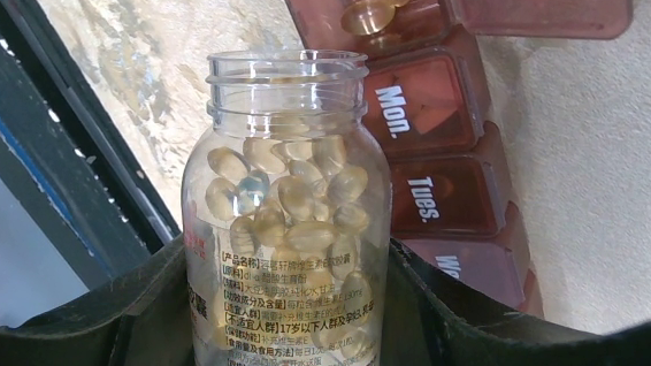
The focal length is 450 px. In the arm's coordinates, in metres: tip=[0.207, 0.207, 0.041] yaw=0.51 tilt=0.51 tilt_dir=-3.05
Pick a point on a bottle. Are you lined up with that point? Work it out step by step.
Bottle: pixel (288, 188)
Going straight down, the gripper lands at: (330, 176)
Error right in the picture ≈ 0.017 m (measured parallel to the ground, though from here the point appears left of the landing spot)
Error up in the picture ≈ 0.051 m (measured parallel to the ground, though from here the point appears below the landing spot)
Picture right, in the arm's axes = (cos(yaw), sin(yaw)) = (cos(0.51), sin(0.51)) = (0.873, 0.488)
Picture up, in the arm's axes = (-sin(yaw), cos(yaw)) = (-0.488, 0.873)
Move = error right · picture right + error up · picture up = 0.017 · (0.873, 0.488) + 0.051 · (-0.488, 0.873) = (-0.010, 0.053) m
Target = tip + move = (0.207, 0.207) + (-0.010, 0.053) = (0.197, 0.260) m
Distance to move = √((-0.010)² + 0.053²) = 0.054 m
Lined up (within 0.02 m)? 0.054 ≥ 0.02, so no
